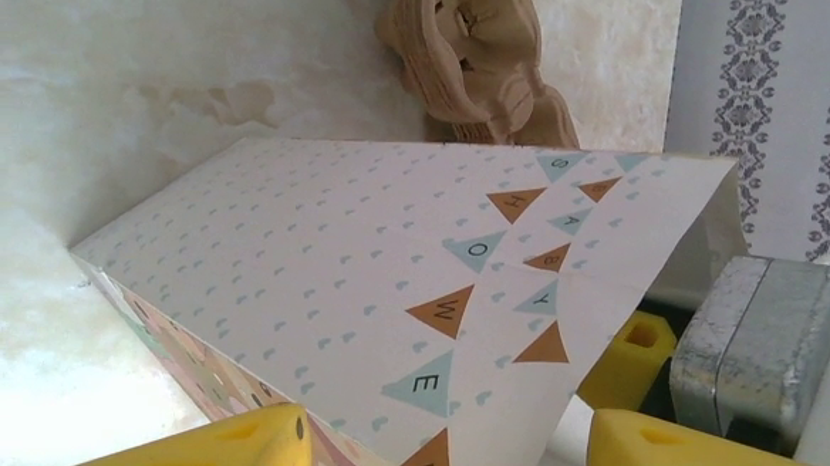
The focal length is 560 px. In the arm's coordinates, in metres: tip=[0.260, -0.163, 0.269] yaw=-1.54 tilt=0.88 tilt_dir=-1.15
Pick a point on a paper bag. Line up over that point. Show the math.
Paper bag: at (431, 294)
Going straight down, the gripper lands at: (49, 242)
Gap right in the image: about 0.036 m
Gap up in the image: about 0.009 m (measured in the arm's xy plane; from this camera angle, the point appears below the landing spot)
Image right, in the arm's axes = (cos(yaw), sin(yaw)) = (cos(-1.54), sin(-1.54)) = (0.031, -1.000)
Image up, in the arm's axes = (-sin(yaw), cos(yaw)) = (1.000, 0.031)
Move = gap right * image right + gap up * image up = 0.036 * (0.031, -1.000) + 0.009 * (1.000, 0.031) = (0.010, -0.036) m
Target = tip + move = (0.260, -0.163) + (0.010, -0.036) = (0.270, -0.199) m
Length of the move = sqrt(0.010^2 + (-0.036)^2) = 0.037 m
Lined up before moving (within 0.02 m)? 0.037 >= 0.02, so no
